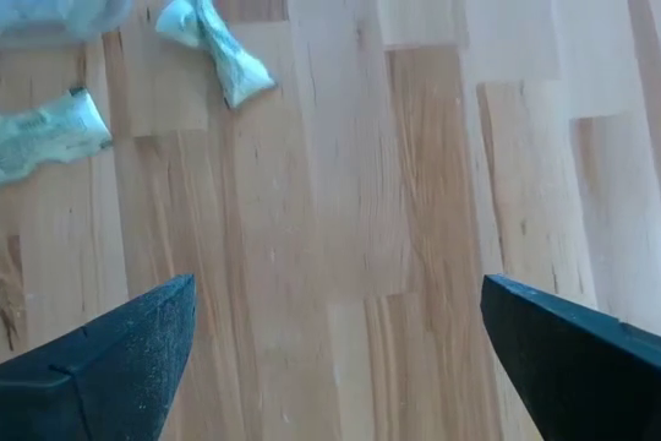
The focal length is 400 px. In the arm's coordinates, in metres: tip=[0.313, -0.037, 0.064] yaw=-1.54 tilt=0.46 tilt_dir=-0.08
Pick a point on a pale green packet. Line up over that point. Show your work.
Pale green packet: pixel (58, 132)
Going straight down, the gripper lands at: (320, 278)
Offset right in the picture ≈ -0.116 m
Offset up in the picture ≈ 0.063 m
Picture right, in the arm's axes = (cos(yaw), sin(yaw)) = (cos(-1.54), sin(-1.54)) = (0.031, -1.000)
Picture up, in the arm's axes = (-sin(yaw), cos(yaw)) = (1.000, 0.031)
Move = offset right * picture right + offset up * picture up = -0.116 * (0.031, -1.000) + 0.063 * (1.000, 0.031) = (0.059, 0.118) m
Goal = tip + move = (0.313, -0.037) + (0.059, 0.118) = (0.372, 0.081) m
Length of the move = sqrt(0.059^2 + 0.118^2) = 0.132 m
Lined up already (within 0.02 m)? 0.132 >= 0.02, so no
